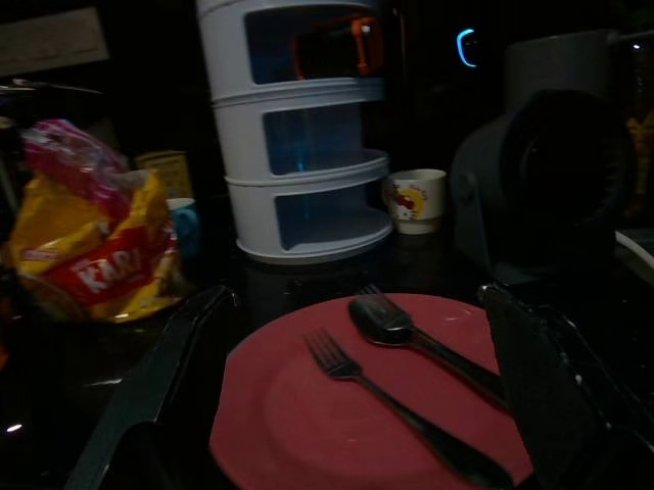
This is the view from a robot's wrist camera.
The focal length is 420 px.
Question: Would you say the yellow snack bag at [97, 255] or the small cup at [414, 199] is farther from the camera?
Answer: the small cup

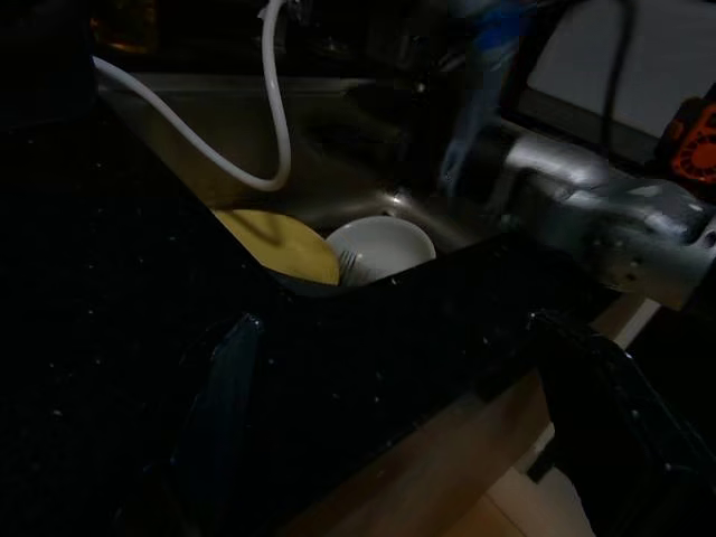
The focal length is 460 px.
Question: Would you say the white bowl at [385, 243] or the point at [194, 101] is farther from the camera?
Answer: the white bowl at [385, 243]

